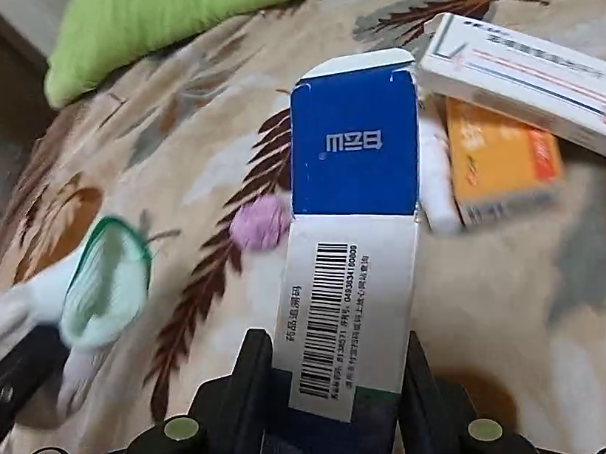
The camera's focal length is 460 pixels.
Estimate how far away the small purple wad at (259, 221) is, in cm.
25.1
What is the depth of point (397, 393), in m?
0.093
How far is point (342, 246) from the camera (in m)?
0.104
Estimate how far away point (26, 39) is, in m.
0.894
